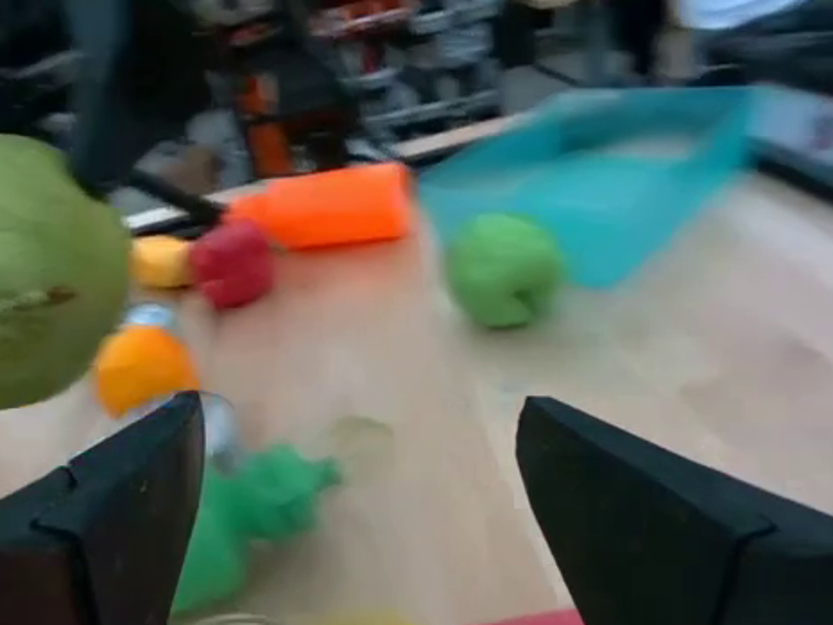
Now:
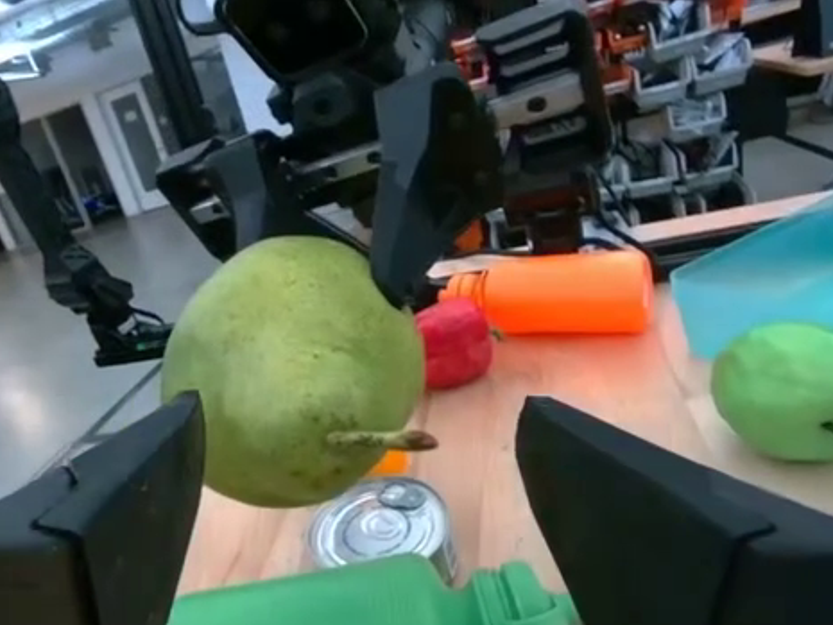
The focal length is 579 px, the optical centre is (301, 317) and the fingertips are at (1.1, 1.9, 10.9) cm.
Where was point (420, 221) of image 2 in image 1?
[123, 117]
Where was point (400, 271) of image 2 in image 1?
[99, 162]
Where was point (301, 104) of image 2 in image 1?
[0, 0]
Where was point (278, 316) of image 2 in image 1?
out of view
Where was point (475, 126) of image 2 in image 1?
[172, 21]
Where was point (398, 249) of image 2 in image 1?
[96, 142]
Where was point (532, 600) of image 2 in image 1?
[290, 470]
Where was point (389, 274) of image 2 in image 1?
[85, 166]
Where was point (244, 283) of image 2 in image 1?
out of view
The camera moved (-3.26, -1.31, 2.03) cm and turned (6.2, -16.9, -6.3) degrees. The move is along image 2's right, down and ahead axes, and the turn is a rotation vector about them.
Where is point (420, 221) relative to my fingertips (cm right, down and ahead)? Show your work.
Match in image 1: (123, 117)
Lens distortion: small
With the camera's turn undone = (123, 117) rotated by (-6.2, 16.9, 6.3) degrees = (319, 184)
Shift in x = 319 - 420 = -101 px
Pixels from centre = 319 - 301 = 18 px
Depth = (focal length * move right - pixels from centre * move ahead) / shift = (579 * (-3.26) - 18 * 2.03) / (-101) = (-1887.54 - 36.54) / (-101) = -1924.08 / (-101) = 19.1 cm
Right of the camera = (x - centre x) * depth / focal length = (420 - 301) * 19.1 / 579 = 3.9 cm
Down from the camera = (y - centre y) * depth / focal length = (221 - 317) * 19.1 / 579 = -3.2 cm
From the fingertips = (right, down, depth) - fingertips = (3.9, -3.2, 19.1) - (1.1, 1.9, 10.9) = (2.8, -5.1, 8.2) cm
Between the fingers? no
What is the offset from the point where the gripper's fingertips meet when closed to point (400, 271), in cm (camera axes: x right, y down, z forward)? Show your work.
Match in image 1: (99, 162)
Lens distortion: small
With the camera's turn undone = (99, 162) rotated by (-6.2, 16.9, 6.3) degrees = (293, 223)
Shift in x = 293 - 400 = -107 px
Pixels from centre = 293 - 301 = -8 px
Depth = (focal length * move right - pixels from centre * move ahead) / shift = (579 * (-3.26) - (-8) * 2.03) / (-107) = (-1887.54 - (-16.24)) / (-107) = -1871.3 / (-107) = 17.5 cm
Right of the camera = (x - centre x) * depth / focal length = (400 - 301) * 17.5 / 579 = 3.0 cm
Down from the camera = (y - centre y) * depth / focal length = (271 - 317) * 17.5 / 579 = -1.4 cm
From the fingertips = (right, down, depth) - fingertips = (3.0, -1.4, 17.5) - (1.1, 1.9, 10.9) = (1.9, -3.3, 6.6) cm
Between the fingers? no
